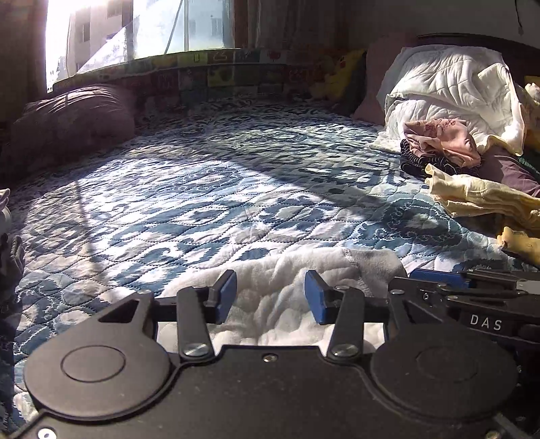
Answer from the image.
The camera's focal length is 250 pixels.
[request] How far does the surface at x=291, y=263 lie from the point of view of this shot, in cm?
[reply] 21.0cm.
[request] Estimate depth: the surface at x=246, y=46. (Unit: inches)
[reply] 52.0in.
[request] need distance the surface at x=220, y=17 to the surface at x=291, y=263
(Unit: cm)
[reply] 168.4cm.
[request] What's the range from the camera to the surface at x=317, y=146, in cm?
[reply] 71.2cm.
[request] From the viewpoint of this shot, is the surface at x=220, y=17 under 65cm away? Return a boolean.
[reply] False
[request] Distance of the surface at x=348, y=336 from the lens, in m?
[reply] 0.066m.
